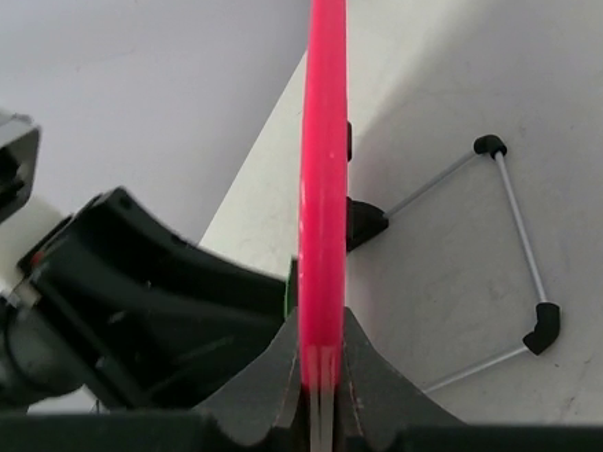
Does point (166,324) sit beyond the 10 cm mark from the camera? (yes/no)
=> yes
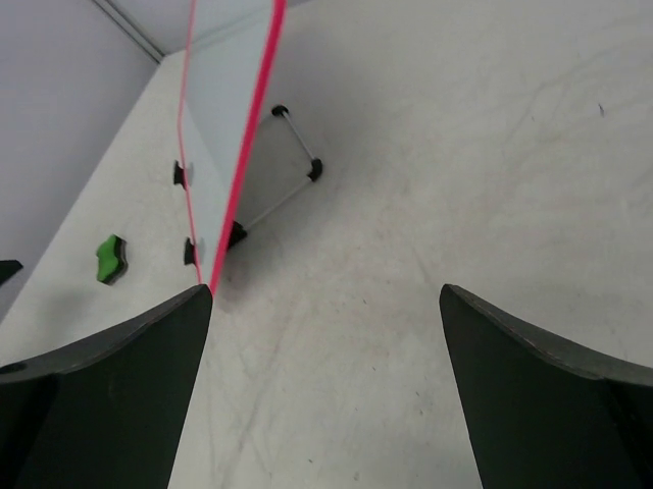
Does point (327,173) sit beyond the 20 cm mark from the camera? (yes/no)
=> yes
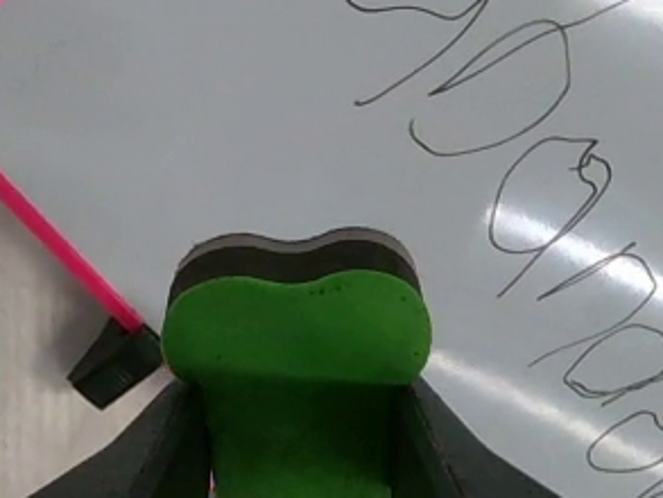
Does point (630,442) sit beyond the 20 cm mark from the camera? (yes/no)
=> yes
